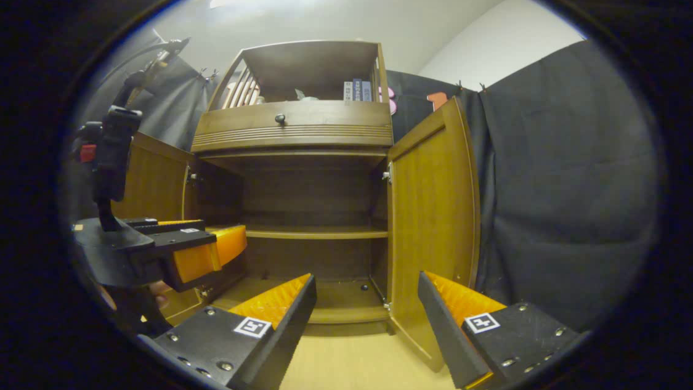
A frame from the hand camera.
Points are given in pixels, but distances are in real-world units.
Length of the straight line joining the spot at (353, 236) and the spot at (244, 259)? Roughly 24.1 inches in a straight line.
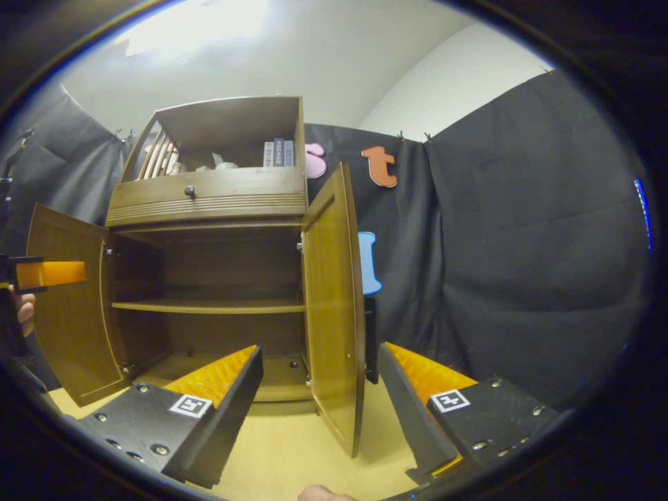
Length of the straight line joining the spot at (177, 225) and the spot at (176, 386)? Roughly 19.8 inches in a straight line.
